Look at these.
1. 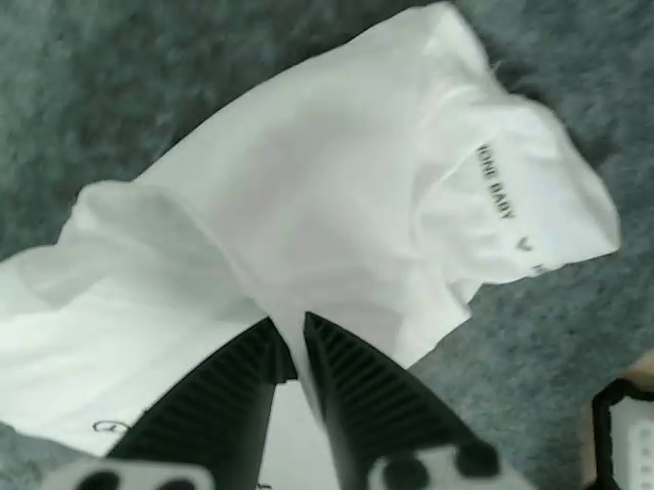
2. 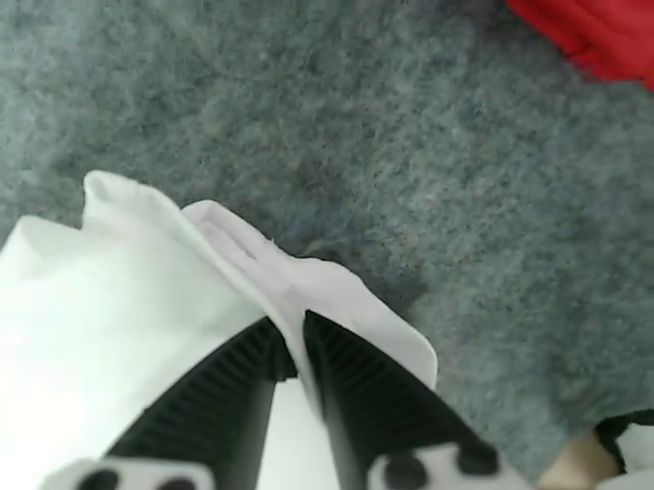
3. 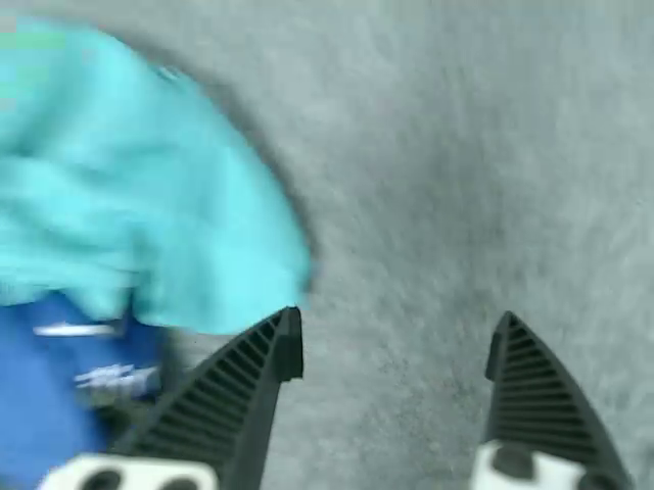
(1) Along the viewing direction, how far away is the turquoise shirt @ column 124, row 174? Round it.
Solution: ~21 cm
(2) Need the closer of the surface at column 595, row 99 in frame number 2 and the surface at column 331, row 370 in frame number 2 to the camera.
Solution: The surface at column 331, row 370 in frame number 2
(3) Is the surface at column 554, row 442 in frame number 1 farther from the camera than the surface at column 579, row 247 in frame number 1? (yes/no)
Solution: Yes
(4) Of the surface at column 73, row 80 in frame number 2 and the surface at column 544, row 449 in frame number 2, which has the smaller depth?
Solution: The surface at column 73, row 80 in frame number 2
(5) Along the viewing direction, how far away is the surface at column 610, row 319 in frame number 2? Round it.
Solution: ~17 cm
